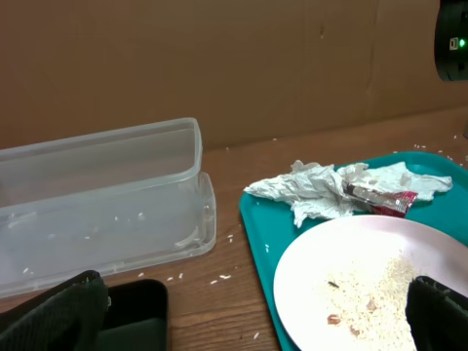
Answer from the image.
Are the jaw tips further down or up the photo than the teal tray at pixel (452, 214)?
down
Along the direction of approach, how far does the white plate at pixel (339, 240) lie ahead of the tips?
195 mm
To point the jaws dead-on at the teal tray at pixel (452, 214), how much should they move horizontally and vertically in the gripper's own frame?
227 mm right, then 128 mm down
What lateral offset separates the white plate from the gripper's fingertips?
85 mm right
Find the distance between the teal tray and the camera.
366 mm
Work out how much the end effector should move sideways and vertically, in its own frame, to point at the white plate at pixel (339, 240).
85 mm right, then 131 mm down
